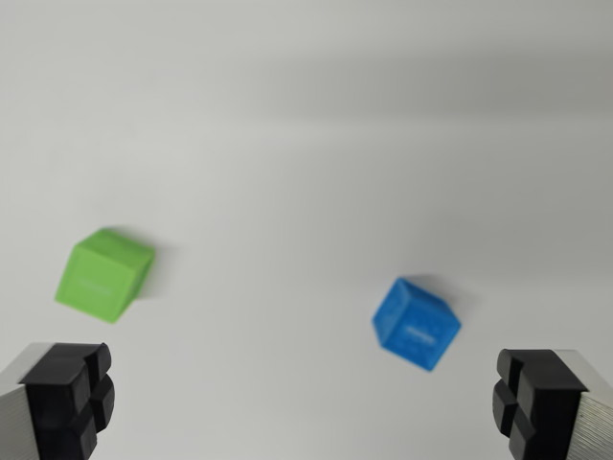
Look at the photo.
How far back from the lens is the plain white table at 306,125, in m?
0.430 m

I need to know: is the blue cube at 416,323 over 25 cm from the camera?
yes

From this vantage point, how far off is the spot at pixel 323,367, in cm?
49.1 cm

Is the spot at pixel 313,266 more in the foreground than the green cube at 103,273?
no

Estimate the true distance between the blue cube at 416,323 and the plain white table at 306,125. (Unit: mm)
199 mm

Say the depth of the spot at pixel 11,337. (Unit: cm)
47.9 cm

